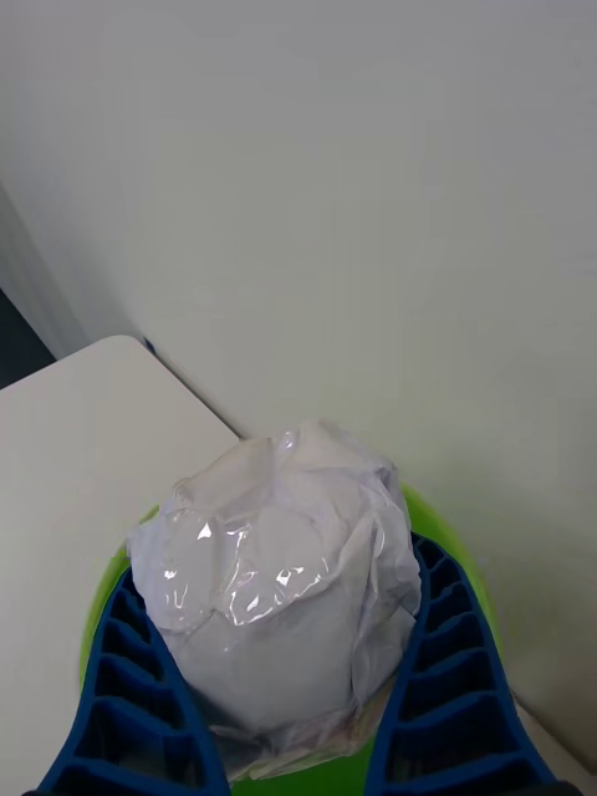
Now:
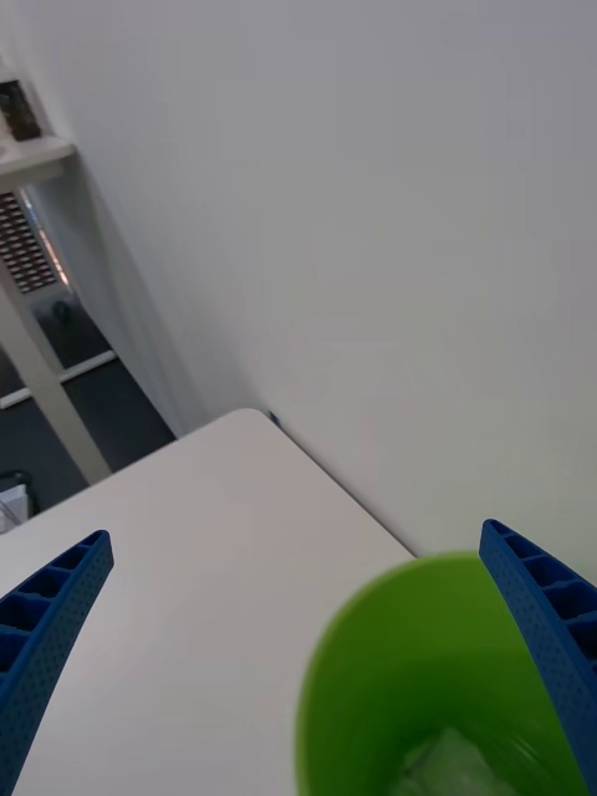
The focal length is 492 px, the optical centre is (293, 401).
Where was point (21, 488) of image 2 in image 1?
out of view
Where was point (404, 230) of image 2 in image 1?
[241, 124]
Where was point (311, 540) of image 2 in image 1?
[178, 464]
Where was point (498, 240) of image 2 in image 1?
[324, 133]
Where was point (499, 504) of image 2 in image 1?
[344, 418]
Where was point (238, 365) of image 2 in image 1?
[109, 287]
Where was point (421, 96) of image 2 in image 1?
out of view
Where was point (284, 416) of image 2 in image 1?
[157, 341]
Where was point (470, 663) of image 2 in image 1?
hidden
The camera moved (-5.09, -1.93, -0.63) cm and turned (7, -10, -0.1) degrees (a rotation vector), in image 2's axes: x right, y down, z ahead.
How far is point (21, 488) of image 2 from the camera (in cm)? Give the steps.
Match in image 1: out of view, so can't triangulate
Estimated depth ≈ 178.1 cm
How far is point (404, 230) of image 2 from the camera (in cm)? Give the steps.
Match in image 1: (241, 124)
Lens distortion: small
Corrected for the turn = (241, 124) rotated by (-7, 10, 0.1) degrees = (328, 199)
Parallax in x = 328 - 404 = -76 px
Pixels from centre = 328 - 293 = 35 px
Depth = (focal length × move right - pixels from centre × move ahead) / parallax = (492 × (-5.09) - 35 × (-0.63)) / (-76) = (-2504.28 - (-22.05)) / (-76) = -2482.23 / (-76) = 32.7 cm
